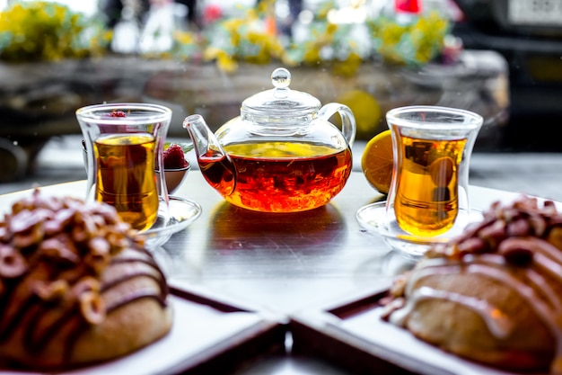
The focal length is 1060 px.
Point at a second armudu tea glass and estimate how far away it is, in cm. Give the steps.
Location: (430, 167)
Endpoints: (423, 236), (437, 107)
Span in the image = √((437 − 423)² + (236 − 107)²) = 130 px
Real span ≈ 9.4 cm
Distance from the camera = focal length × real span / span in the image = 1060 × 9.4 / 130 = 76.6 cm
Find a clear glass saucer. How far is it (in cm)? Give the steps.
Location: (403, 237)
Endpoints: (359, 224), (479, 220)
Span in the image = √((479 − 359)² + (224 − 220)²) = 120 px
Real span ≈ 8.9 cm
Distance from the camera = focal length × real span / span in the image = 1060 × 8.9 / 120 = 78.6 cm
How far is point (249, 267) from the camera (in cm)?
74.0
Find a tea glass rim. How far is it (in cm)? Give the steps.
Location: (434, 124)
Endpoints: (386, 116), (483, 120)
Span in the image = √((483 − 386)² + (120 − 116)²) = 97 px
Real span ≈ 7.0 cm
Distance from the camera = focal length × real span / span in the image = 1060 × 7.0 / 97 = 76.5 cm
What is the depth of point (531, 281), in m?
0.615
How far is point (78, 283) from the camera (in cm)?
60.7
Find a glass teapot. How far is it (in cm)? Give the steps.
Location: (276, 150)
Endpoints: (197, 157), (352, 143)
Span in the image = √((352 − 197)² + (157 − 143)²) = 156 px
Real span ≈ 12.6 cm
Distance from the camera = focal length × real span / span in the image = 1060 × 12.6 / 156 = 85.6 cm
